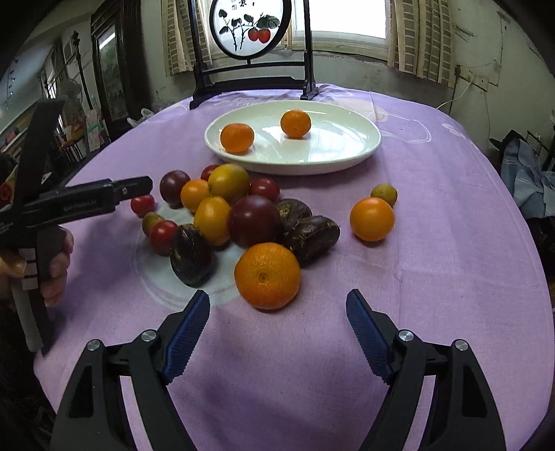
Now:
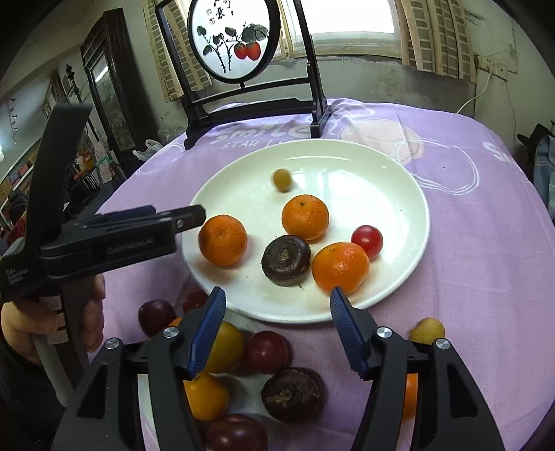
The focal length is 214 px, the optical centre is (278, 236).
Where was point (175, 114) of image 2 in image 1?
[171, 89]
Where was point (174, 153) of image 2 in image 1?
[179, 111]
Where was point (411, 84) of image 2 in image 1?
[394, 83]
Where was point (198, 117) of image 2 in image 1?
[204, 84]
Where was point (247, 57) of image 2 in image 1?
[258, 40]
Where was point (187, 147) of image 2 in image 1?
[192, 108]
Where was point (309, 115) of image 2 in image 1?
[300, 91]
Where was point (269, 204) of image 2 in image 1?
[267, 133]
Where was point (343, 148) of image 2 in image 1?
[324, 107]
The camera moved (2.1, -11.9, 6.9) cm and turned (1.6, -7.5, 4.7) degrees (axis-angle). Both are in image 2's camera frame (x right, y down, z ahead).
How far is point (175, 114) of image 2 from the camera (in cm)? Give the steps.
Same point in image 1: (171, 89)
Lens distortion: too large to triangulate
Estimated depth ≈ 122.4 cm
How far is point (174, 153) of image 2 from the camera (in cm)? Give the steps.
Same point in image 1: (179, 111)
Lens distortion: too large to triangulate
Estimated depth ≈ 48.7 cm
